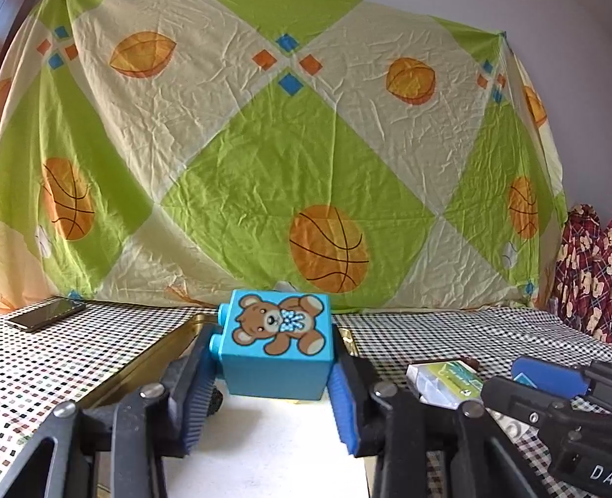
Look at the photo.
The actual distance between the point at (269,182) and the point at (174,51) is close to 332 millimeters.
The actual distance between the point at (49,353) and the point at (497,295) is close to 878 millimeters.
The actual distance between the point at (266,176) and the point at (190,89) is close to 222 millimeters.
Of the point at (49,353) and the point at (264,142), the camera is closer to the point at (49,353).
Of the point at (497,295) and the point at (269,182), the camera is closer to the point at (269,182).
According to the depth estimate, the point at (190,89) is 468 millimeters from the camera.
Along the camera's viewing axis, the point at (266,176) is 512 millimeters out.
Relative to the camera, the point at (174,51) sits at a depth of 453 millimeters.
